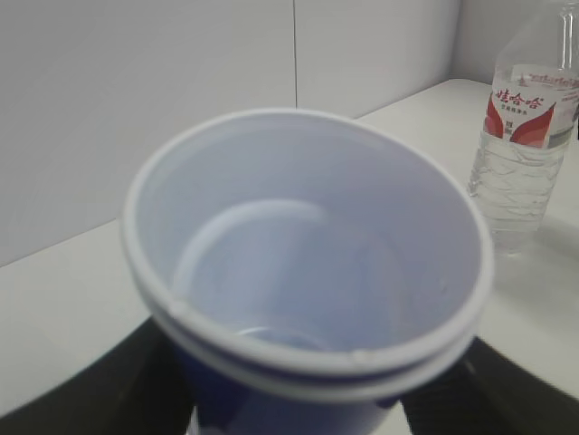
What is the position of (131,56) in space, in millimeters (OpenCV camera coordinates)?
(-142, -131, 403)

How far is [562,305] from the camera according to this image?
35.6cm

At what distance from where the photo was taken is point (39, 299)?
368 millimetres

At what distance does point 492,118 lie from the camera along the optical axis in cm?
35.3

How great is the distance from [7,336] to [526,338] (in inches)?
15.15

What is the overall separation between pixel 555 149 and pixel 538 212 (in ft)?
0.201

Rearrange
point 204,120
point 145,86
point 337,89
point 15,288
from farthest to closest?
point 337,89 → point 204,120 → point 145,86 → point 15,288

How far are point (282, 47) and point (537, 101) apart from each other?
29.2 cm

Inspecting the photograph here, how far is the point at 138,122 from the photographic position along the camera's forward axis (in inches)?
17.11

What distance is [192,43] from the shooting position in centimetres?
43.8

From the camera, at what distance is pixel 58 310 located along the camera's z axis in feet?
1.174

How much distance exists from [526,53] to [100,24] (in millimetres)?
334

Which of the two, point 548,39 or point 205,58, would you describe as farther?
point 205,58

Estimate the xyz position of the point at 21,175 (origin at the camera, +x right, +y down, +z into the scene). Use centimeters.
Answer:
(-22.8, -2.3, 38.2)

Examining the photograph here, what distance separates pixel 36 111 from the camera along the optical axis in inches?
14.54

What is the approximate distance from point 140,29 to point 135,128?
0.090 meters

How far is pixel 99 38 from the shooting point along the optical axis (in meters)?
0.379

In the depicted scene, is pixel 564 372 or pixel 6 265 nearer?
pixel 564 372

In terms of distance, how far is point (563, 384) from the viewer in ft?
0.982

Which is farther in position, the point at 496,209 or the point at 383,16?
the point at 383,16

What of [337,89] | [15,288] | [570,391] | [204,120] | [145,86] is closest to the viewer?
[570,391]

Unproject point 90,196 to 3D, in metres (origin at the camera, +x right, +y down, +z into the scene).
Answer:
(-0.192, -0.007, 0.432)

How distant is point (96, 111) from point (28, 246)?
139 millimetres
